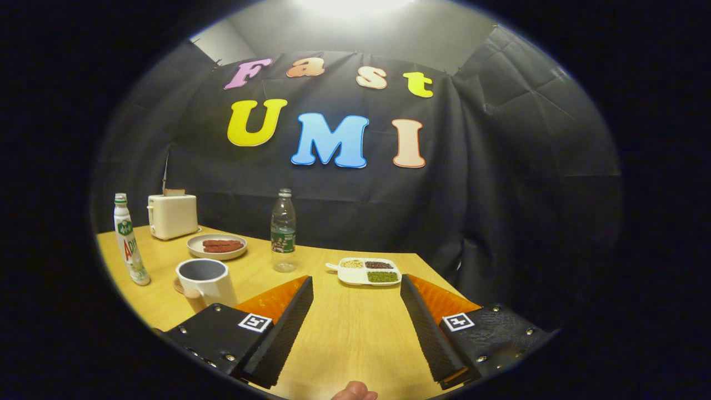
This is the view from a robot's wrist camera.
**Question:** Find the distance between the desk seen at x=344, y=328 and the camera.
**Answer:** 21.5 centimetres

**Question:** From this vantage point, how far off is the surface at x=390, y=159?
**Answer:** 83.1 centimetres

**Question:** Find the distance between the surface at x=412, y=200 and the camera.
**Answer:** 84.9 centimetres

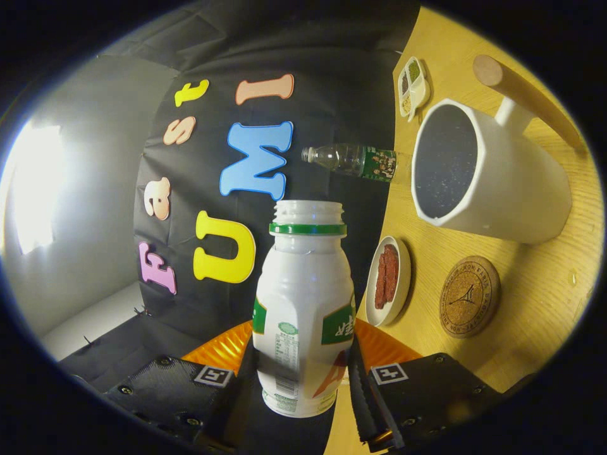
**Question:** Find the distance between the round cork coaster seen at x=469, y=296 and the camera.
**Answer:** 12.1 centimetres

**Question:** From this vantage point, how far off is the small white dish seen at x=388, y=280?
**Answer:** 31.2 centimetres

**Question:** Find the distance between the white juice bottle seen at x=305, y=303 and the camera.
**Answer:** 8.6 centimetres

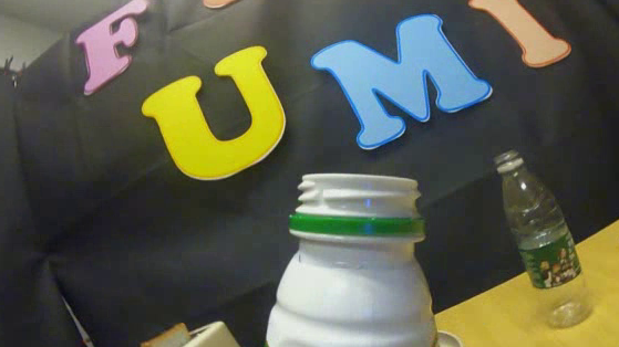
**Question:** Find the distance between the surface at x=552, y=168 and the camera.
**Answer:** 68.1 centimetres

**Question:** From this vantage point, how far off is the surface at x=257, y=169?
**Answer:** 76.6 centimetres

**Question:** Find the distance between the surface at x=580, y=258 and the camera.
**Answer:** 49.2 centimetres

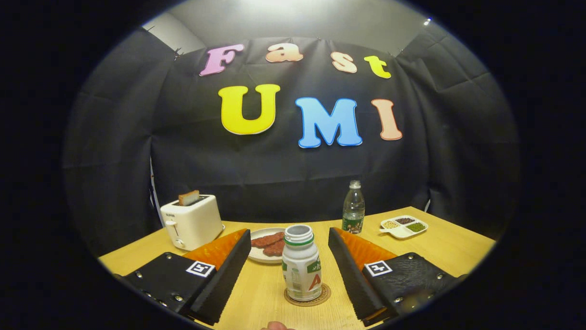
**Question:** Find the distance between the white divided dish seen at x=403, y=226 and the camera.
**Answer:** 40.1 centimetres

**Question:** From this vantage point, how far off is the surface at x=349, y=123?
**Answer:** 78.5 centimetres

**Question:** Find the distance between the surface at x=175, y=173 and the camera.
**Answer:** 64.1 centimetres

